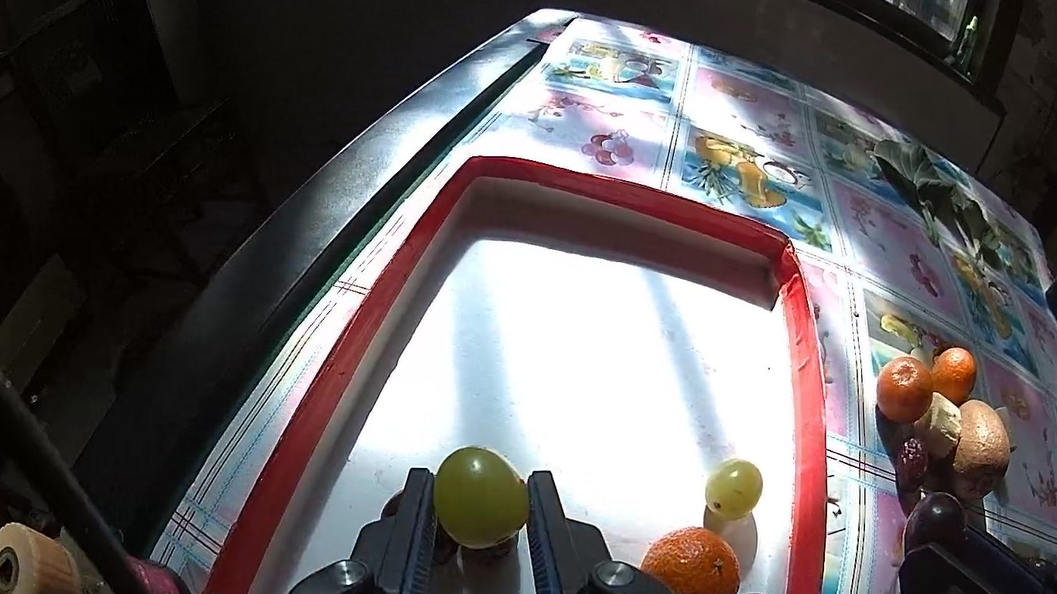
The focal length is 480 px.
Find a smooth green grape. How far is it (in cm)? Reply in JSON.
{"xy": [480, 495], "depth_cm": 11.1}
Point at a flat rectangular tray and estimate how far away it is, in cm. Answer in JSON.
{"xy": [808, 378], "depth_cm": 18.4}
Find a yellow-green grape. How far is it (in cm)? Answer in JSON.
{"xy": [734, 489], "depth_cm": 16.0}
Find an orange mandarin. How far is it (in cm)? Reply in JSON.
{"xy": [689, 566], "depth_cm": 13.4}
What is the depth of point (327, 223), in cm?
27.3
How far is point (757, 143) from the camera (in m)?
0.35
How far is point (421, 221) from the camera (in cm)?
23.7
